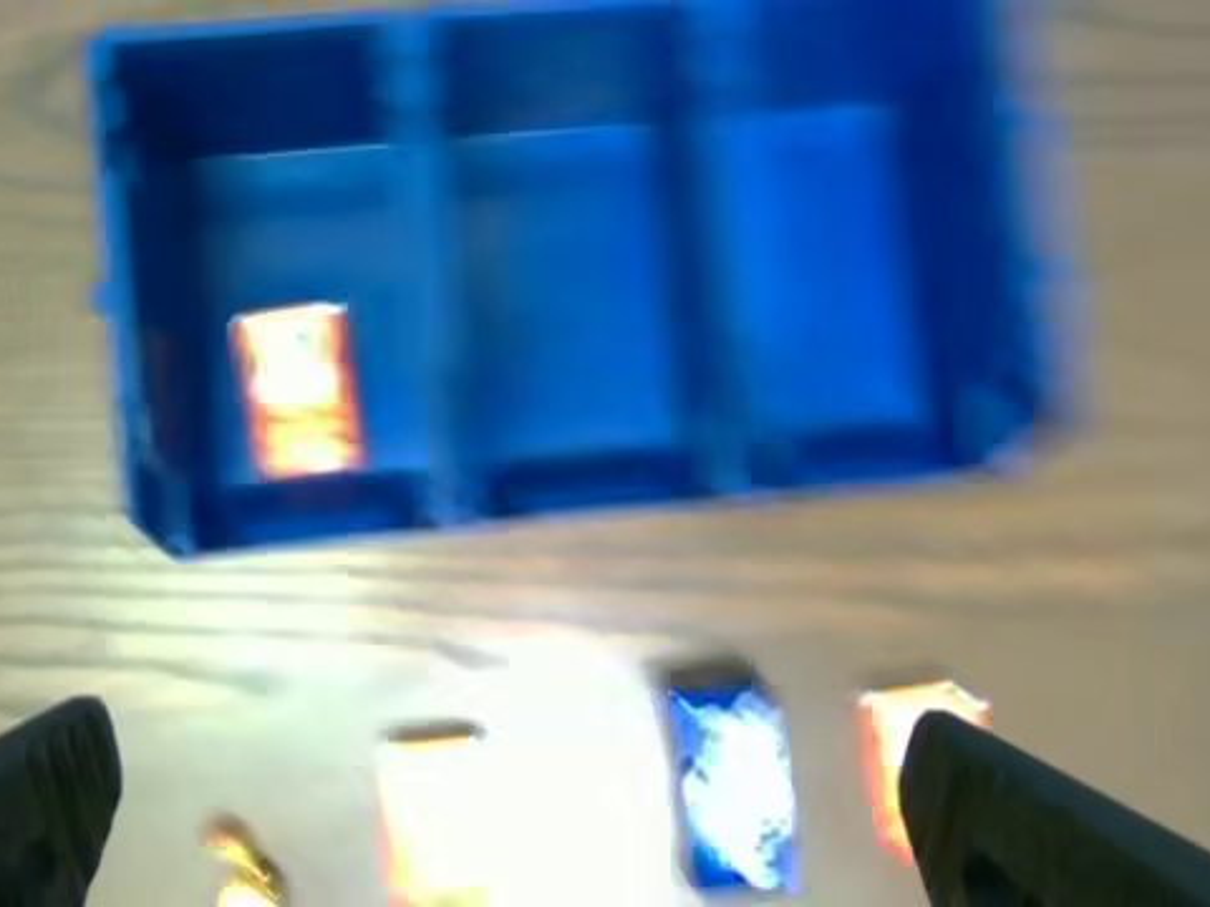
The orange box @ (293, 341), length end to end?
6.3 centimeters

Between the orange box @ (293, 341) and the blue tray @ (641, 235), what's the distance?
14.8 centimeters

is the orange box @ (293, 341) over 2 centimeters wide
Yes or no?
Yes

Where along the depth axis is the orange box @ (293, 341), counting from the camera?
30.6 centimeters

